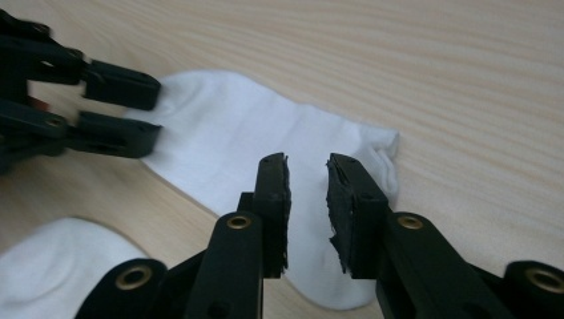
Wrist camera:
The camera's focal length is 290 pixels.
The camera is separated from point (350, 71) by 0.182 m.
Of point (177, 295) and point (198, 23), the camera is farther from point (198, 23).
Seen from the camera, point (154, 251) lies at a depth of 0.149 m.
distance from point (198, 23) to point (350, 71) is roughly 0.131 m
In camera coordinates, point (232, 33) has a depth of 0.217 m.
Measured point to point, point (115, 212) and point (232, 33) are 0.147 m apart.
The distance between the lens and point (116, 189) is 0.171 m.
